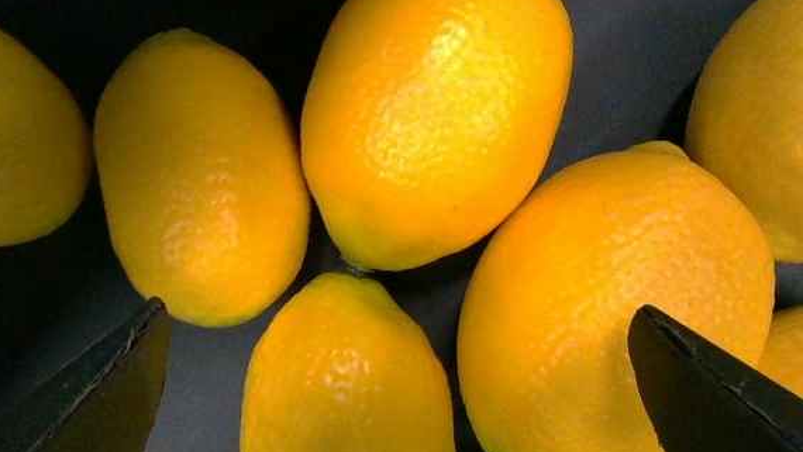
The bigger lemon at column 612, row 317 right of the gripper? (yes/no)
Yes.

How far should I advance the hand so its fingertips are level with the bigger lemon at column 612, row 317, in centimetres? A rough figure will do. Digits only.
1

